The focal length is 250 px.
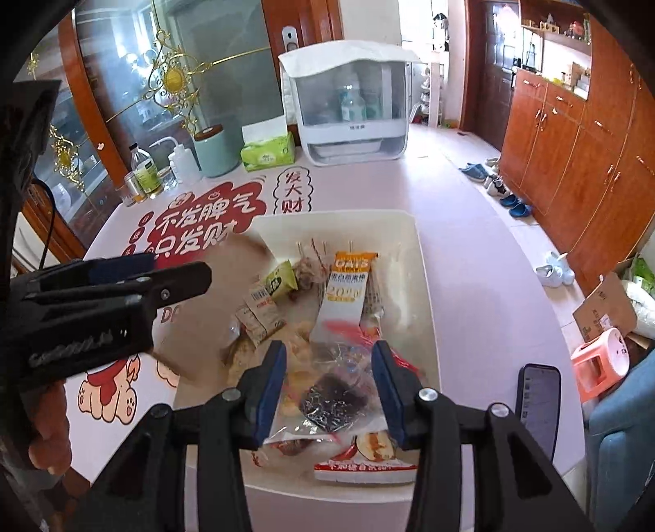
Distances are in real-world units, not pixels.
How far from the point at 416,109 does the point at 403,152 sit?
2.824m

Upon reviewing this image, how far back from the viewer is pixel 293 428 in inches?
7.54

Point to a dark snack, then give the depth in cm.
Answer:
(330, 397), 19.3 cm

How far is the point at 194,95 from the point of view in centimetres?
49.1

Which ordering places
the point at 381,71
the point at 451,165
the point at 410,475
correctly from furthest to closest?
the point at 451,165, the point at 381,71, the point at 410,475

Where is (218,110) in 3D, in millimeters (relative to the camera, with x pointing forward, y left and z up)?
(554, 320, 499)

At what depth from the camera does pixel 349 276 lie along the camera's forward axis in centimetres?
27.4

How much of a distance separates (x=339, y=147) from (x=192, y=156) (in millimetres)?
420

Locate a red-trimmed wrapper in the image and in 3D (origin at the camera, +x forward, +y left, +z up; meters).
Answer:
(365, 462), at (0.173, -0.032, -0.156)

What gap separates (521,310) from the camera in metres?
0.287

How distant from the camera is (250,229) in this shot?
0.342 meters

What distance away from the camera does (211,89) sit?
492 millimetres

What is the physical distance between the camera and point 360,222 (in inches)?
12.54

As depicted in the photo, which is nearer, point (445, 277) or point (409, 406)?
point (409, 406)

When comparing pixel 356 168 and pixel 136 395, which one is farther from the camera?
pixel 356 168

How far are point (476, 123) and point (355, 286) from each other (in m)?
3.282

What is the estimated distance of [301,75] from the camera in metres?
0.347

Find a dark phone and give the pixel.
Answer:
(538, 405)

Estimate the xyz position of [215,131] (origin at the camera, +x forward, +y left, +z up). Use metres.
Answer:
(0.527, 0.297, 0.396)

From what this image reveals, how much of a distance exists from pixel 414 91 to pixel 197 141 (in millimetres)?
2998
